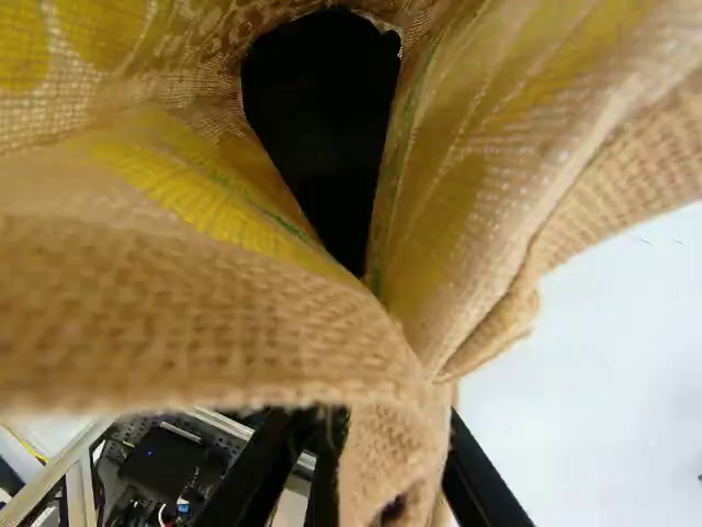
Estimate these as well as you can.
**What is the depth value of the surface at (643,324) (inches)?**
About 25.8 inches

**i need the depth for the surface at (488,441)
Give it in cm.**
About 80.3 centimetres

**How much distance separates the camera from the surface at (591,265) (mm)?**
About 598 millimetres

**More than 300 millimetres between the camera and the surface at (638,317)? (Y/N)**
Y

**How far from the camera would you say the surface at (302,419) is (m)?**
About 0.119 metres

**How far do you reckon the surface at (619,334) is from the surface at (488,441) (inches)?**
About 18.6 inches

